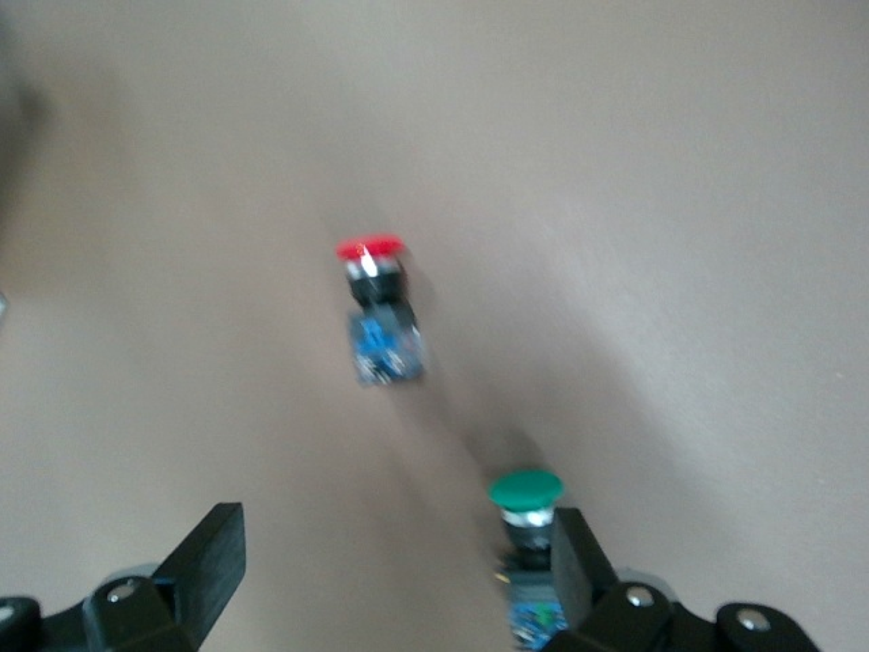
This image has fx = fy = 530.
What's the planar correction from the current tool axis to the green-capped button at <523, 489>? Right: 5.6 centimetres, then down: 3.7 centimetres.
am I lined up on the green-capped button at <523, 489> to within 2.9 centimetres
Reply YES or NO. NO.
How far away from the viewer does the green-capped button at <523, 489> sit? 27.3 centimetres.
